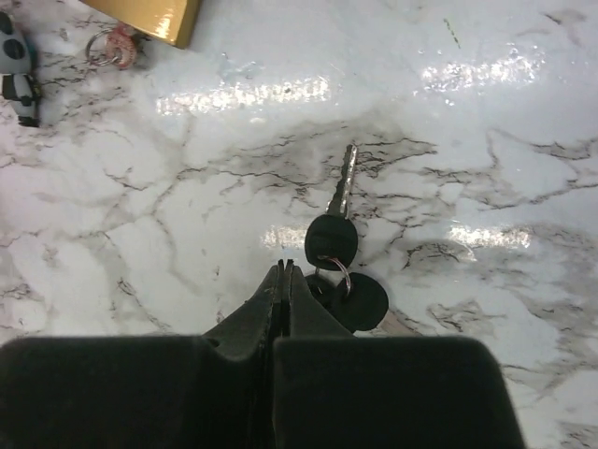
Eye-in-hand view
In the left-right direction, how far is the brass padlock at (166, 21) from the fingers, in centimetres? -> Left: 5.6 centimetres
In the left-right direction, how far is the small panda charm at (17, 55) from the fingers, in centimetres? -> Left: 14.4 centimetres
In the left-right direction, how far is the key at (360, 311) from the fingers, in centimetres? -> Right: 3.6 centimetres
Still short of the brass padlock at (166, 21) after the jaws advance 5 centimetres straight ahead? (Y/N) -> Y
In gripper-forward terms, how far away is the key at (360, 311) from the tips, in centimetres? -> 0.6 centimetres
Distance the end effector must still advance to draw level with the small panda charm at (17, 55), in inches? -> 4.5 inches
